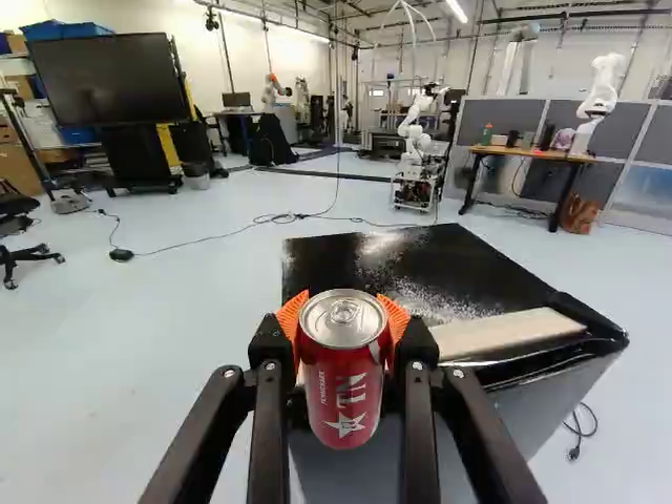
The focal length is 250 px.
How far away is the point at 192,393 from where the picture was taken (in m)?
1.07

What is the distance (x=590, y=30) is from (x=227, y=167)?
9.05 meters

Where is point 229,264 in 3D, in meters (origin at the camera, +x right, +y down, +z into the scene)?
(-0.919, 0.004, 1.977)

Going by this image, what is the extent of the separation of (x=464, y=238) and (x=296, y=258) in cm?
40.3

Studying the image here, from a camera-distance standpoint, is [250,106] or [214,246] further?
[250,106]

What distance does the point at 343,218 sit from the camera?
111.31 inches

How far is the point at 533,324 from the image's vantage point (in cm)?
36.4

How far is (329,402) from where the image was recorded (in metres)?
0.16

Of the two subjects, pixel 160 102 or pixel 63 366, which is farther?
pixel 160 102

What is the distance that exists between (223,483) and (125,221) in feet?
10.09

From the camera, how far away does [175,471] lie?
82 millimetres

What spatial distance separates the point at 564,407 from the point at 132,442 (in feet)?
4.26

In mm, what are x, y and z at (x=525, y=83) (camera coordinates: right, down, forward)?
(2185, -2203, 3012)

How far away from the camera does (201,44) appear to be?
16.817ft

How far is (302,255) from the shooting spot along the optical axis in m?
0.56

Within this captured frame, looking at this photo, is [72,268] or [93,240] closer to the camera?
[72,268]

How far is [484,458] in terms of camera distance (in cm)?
9.0
